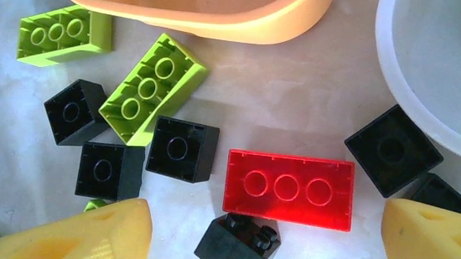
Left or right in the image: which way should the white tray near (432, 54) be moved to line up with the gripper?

left

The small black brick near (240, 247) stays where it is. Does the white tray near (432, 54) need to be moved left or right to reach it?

left

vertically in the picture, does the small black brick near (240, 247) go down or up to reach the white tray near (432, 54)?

up

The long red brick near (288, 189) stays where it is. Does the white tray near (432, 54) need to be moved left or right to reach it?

left

